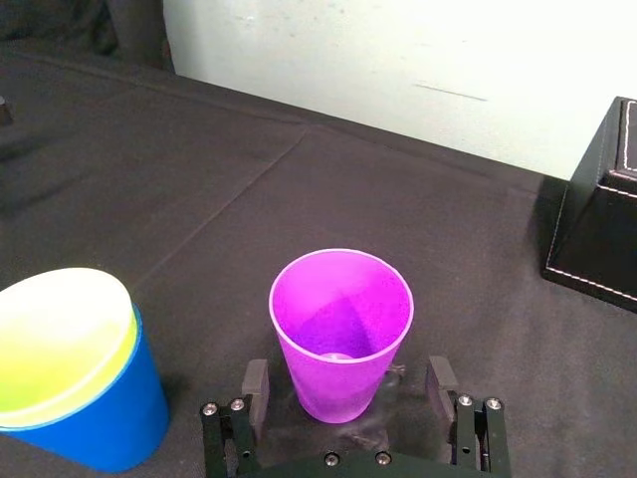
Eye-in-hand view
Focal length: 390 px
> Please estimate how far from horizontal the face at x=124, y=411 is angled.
84 degrees
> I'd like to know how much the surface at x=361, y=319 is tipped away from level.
85 degrees
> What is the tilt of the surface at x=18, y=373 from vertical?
32 degrees
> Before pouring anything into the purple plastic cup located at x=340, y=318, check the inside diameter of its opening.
6.0 centimeters
